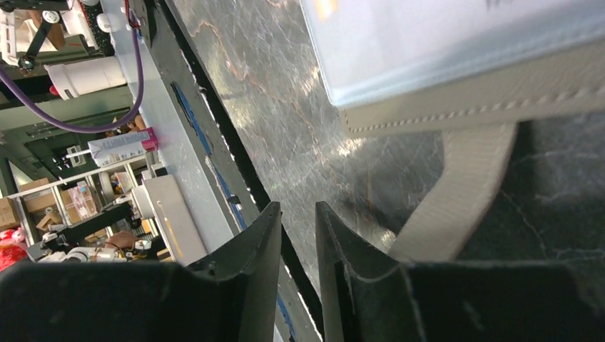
**Question:** Say the depth of pixel column 397, row 23. Measure in centimetres.
**Answer:** That's 8.6 cm.

**Question:** Which one is closer to the lens, pixel column 277, row 108 or pixel column 600, row 214, in this image?
**Answer:** pixel column 600, row 214

**Question:** Camera-to-pixel column 175, row 157 range? Measure in centimetres.
**Answer:** Somewhere near 53.1 cm.

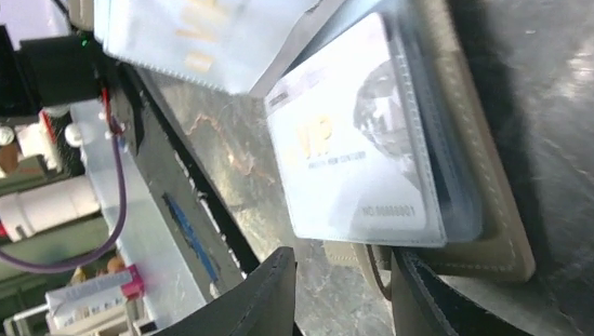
**Question:** Say the depth of pixel column 472, row 196. Measure in centimetres.
**Answer:** That's 11.4 cm.

**Question:** Which one is closer to the lens, pixel column 588, row 35 or pixel column 370, row 184, in this image?
**Answer:** pixel column 588, row 35

**Question:** Camera-to-pixel column 357, row 295 range? Measure in centimetres.
**Answer:** Somewhere near 19.3 cm.

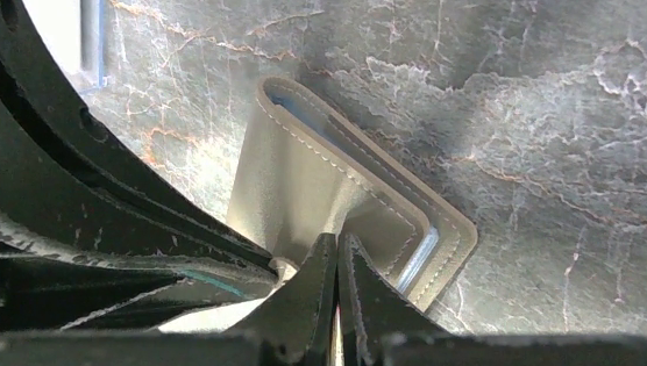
**Question:** Say the depth of pixel column 390, row 19. Measure in centimetres.
**Answer:** That's 13.2 cm.

**Question:** Which one is closer to the lens, pixel column 368, row 201 or pixel column 605, row 126, in this image?
**Answer:** pixel column 605, row 126

**Question:** Camera-to-pixel column 8, row 57 range? Measure in centimetres.
**Answer:** Somewhere near 8.8 cm.

